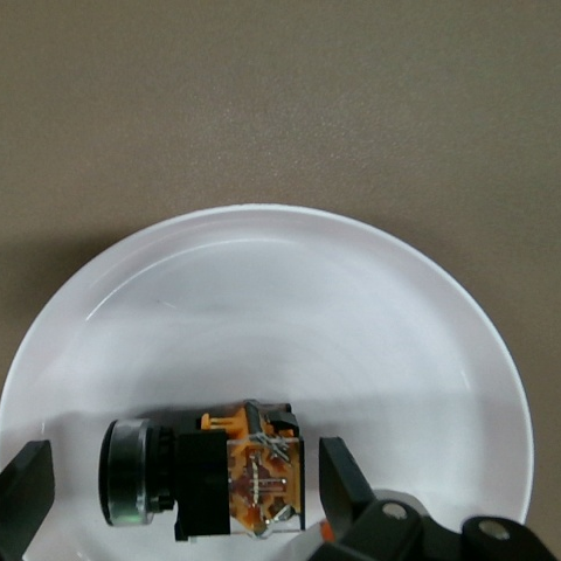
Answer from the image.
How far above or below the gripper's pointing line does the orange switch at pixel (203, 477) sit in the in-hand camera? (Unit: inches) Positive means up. -0.1
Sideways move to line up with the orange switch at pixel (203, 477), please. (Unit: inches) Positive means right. +0.3
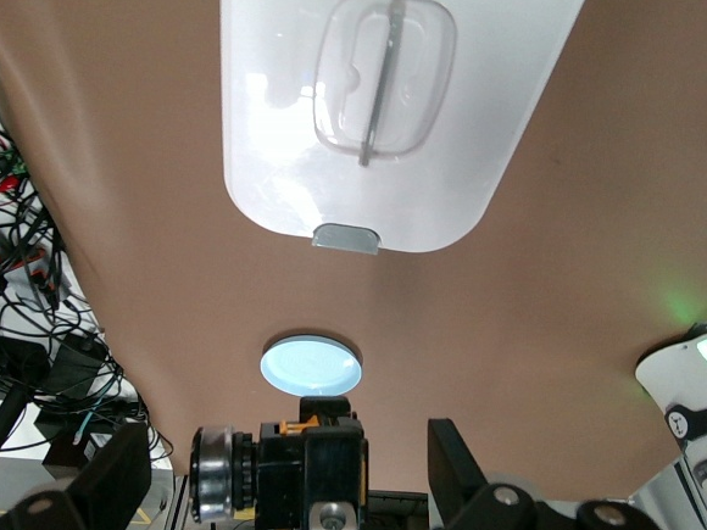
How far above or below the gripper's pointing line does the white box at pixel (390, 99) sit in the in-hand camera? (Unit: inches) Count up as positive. +6.2
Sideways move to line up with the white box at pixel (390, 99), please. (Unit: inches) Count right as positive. +2.6
